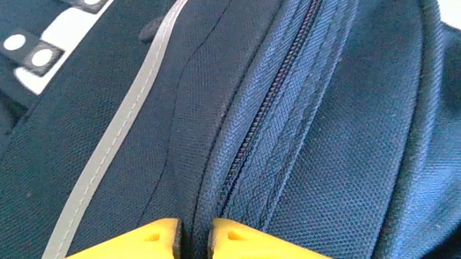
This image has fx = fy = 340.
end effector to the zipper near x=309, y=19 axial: 3.6 centimetres
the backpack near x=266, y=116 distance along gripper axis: 1.5 centimetres
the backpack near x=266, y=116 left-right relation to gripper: right
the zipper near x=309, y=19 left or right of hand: right
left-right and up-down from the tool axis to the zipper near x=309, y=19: 3.6 centimetres right / 5.1 centimetres up
